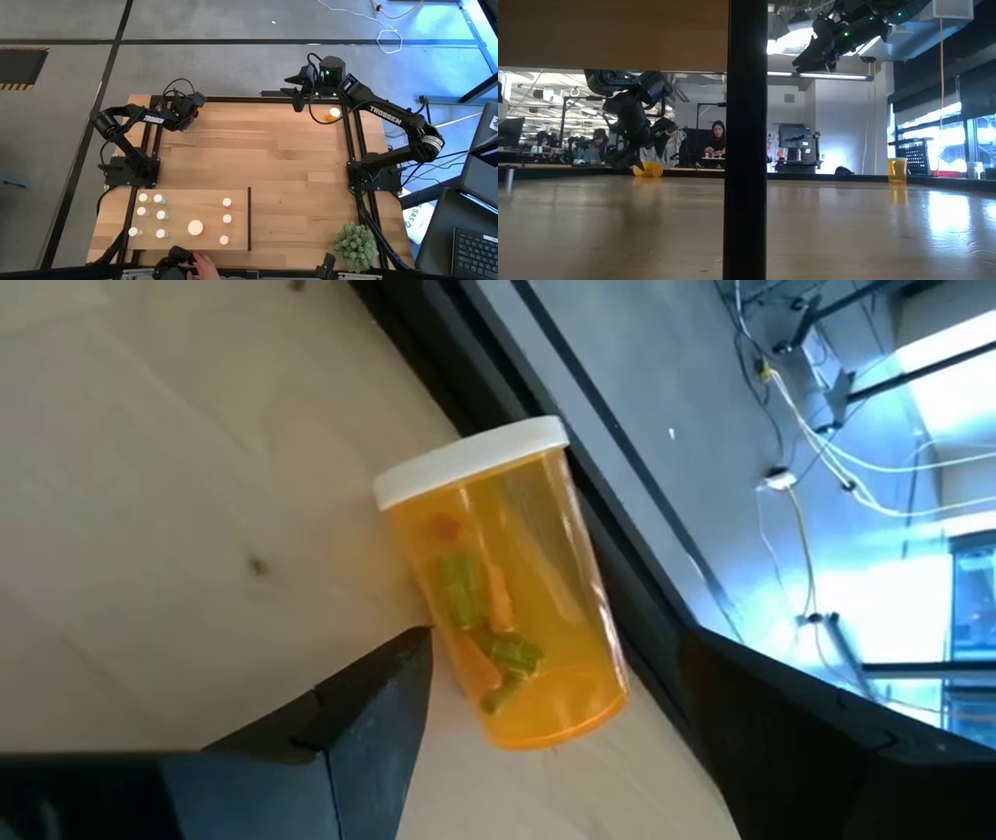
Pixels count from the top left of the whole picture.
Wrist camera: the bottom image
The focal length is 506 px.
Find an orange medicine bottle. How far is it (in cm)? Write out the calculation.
Position in the image: (506, 593)
Endpoints: (461, 439), (555, 744)
Apparent span = √((555 - 461)² + (744 - 439)²) = 319 px
Real span ≈ 6.9 cm
Depth = focal length · real span / apparent span = 506 · 6.9 / 319 = 10.9 cm
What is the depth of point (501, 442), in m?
0.104
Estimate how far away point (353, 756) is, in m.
0.065
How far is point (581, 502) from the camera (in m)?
0.158
